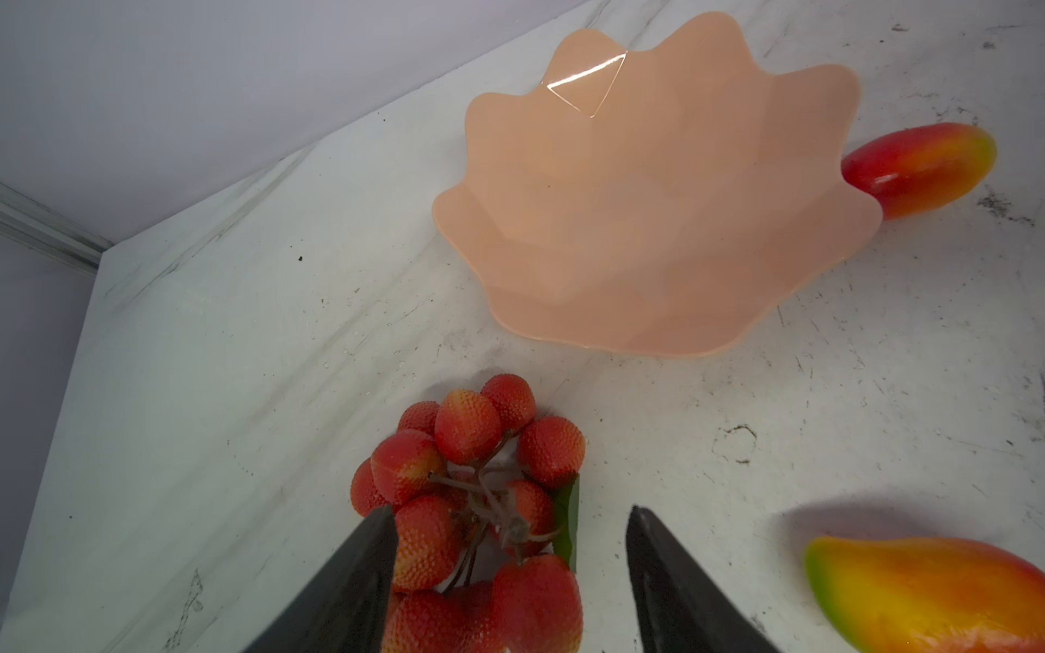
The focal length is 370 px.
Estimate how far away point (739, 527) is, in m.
0.193
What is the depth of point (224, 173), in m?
0.468
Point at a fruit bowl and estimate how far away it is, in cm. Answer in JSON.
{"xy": [655, 200], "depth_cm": 27.6}
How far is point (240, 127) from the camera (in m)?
0.434
